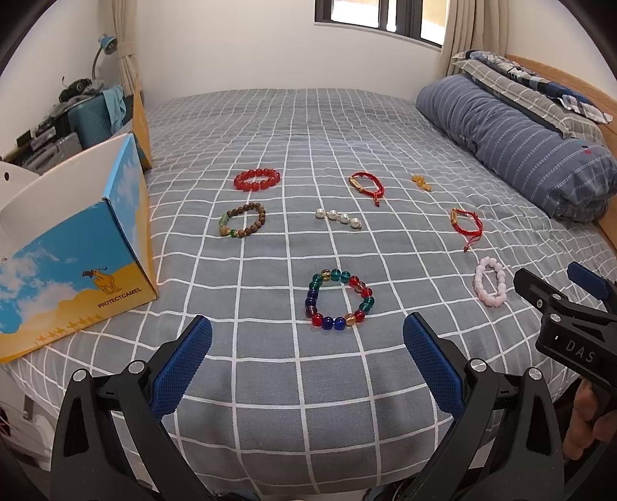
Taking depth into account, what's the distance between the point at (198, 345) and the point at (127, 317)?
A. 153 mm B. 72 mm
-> A. 153 mm
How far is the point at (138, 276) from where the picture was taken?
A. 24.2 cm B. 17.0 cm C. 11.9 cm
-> B. 17.0 cm
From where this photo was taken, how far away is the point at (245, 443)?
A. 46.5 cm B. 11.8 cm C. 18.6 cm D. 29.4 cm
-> B. 11.8 cm
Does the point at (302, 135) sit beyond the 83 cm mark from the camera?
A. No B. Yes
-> A. No
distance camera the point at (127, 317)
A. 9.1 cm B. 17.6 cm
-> B. 17.6 cm
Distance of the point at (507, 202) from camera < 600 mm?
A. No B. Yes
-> B. Yes
